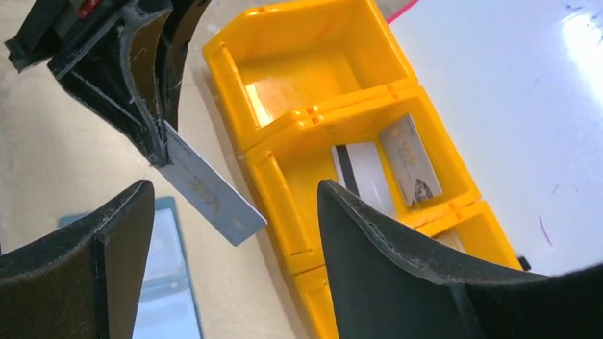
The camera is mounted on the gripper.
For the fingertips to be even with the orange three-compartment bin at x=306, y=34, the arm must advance 0.30 meters.
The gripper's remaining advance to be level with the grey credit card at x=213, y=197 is 0.05 meters.
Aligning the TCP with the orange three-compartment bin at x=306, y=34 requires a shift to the right.
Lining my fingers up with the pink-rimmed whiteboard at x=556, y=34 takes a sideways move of 0.30 meters right.
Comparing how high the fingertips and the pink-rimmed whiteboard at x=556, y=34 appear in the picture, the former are lower.
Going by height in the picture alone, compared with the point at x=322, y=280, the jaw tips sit higher.
